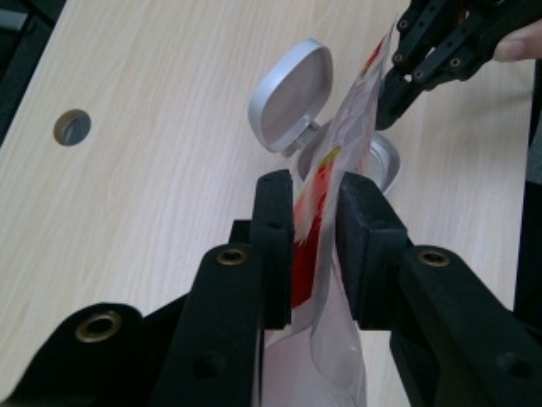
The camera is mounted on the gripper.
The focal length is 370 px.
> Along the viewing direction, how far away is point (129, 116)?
It's about 45.3 cm away.
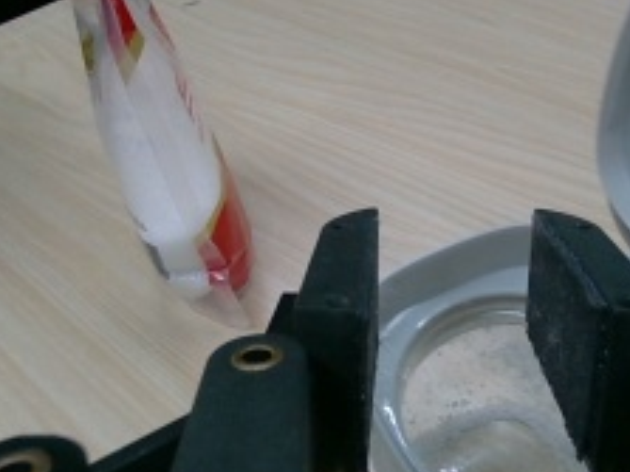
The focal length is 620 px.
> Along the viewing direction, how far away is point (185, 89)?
It's about 22.7 cm away.
